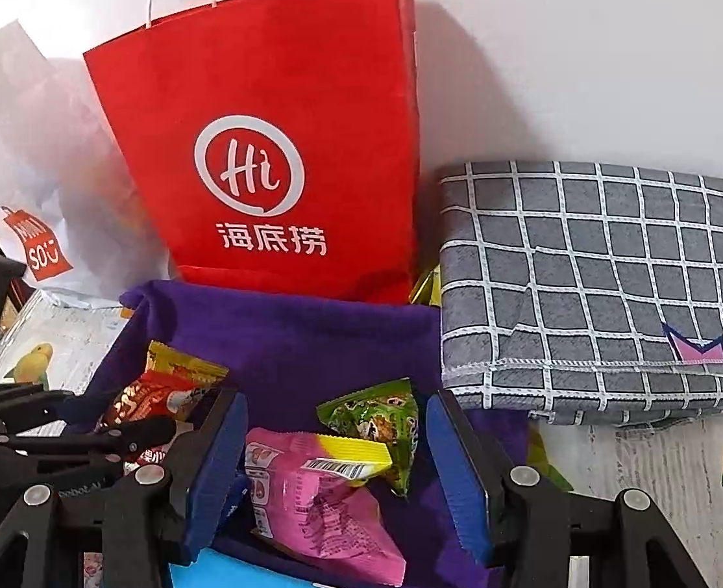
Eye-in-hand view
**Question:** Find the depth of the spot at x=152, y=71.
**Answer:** roughly 21.2 cm

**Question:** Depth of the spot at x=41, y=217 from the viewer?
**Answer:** roughly 28.5 cm

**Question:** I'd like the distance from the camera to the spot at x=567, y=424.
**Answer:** roughly 26.2 cm

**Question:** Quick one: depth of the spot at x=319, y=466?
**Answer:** roughly 20.2 cm

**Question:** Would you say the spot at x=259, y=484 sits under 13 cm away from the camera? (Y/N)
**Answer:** N

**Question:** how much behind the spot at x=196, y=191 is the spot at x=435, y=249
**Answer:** roughly 6.2 cm

